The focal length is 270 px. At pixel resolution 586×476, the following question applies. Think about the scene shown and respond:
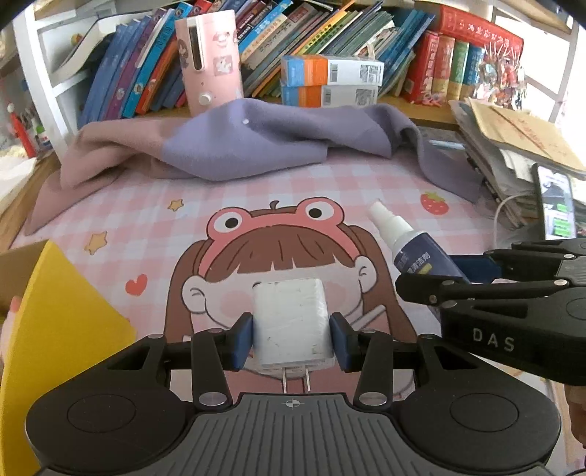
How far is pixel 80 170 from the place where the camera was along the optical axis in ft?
0.892

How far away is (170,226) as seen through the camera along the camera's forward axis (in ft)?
0.882

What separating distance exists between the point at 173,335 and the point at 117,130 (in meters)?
0.275

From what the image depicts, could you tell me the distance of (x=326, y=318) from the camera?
0.132 meters

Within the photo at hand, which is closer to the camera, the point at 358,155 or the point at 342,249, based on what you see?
the point at 342,249

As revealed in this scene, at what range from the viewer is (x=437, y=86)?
15.53 inches

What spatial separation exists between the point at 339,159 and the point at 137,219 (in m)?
0.260

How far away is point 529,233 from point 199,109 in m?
0.452

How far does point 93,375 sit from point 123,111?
0.497 m

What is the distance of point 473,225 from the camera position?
26.8 cm

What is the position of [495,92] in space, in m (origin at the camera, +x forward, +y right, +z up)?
(0.307, 0.341, 0.272)

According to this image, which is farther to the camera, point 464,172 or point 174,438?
point 464,172

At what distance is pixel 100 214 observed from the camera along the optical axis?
28.7 centimetres

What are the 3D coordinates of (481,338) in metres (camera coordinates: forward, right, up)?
(0.079, 0.068, -0.031)

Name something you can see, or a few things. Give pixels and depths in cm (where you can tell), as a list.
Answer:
- pink cartoon desk mat [146,219]: 27.7 cm
- yellow box [55,329]
- phone [556,204]
- pink patterned case [210,62]: 27.4 cm
- white plug-in charger [290,322]: 13.1 cm
- spray bottle [418,249]: 16.3 cm

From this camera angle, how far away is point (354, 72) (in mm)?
318

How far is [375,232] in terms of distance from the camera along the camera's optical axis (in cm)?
26.0

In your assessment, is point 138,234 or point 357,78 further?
point 357,78
